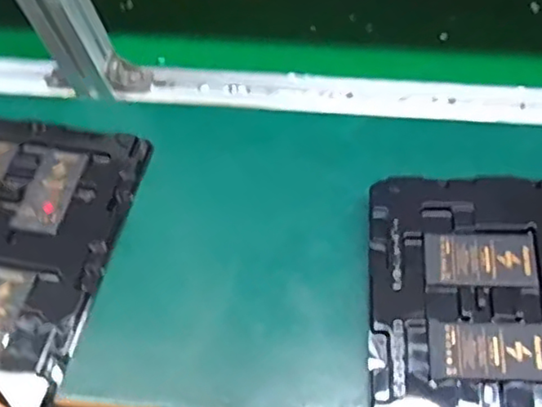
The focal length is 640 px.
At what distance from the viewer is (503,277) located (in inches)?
18.76

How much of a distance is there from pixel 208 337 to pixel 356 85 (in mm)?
288

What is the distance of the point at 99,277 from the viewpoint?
1.831 ft

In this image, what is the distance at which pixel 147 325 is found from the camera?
1.762 ft

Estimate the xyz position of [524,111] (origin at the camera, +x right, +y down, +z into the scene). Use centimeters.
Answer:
(24.6, -8.9, 59.9)

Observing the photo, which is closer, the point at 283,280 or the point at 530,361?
the point at 530,361

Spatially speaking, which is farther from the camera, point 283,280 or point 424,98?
point 424,98

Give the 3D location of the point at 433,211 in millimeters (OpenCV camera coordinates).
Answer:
(133, 6, 508)

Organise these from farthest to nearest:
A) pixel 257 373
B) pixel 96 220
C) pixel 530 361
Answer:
pixel 96 220, pixel 257 373, pixel 530 361

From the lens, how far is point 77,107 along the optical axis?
2.149 ft

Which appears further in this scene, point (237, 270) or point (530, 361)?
point (237, 270)

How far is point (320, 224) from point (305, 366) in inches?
4.79

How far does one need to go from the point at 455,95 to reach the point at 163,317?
34.2 centimetres

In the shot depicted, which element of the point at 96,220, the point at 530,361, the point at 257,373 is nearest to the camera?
the point at 530,361

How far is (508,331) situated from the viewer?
455 mm

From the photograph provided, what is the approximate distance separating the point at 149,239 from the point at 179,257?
3.2cm

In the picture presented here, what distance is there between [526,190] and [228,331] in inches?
10.64

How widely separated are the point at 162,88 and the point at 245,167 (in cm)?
14.2

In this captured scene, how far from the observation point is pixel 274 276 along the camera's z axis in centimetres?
54.1

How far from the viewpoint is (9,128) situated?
25.42 inches

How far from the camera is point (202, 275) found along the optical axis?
55.1cm

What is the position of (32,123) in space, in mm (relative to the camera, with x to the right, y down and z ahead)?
(-232, -78, 646)

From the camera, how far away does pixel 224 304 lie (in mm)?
539
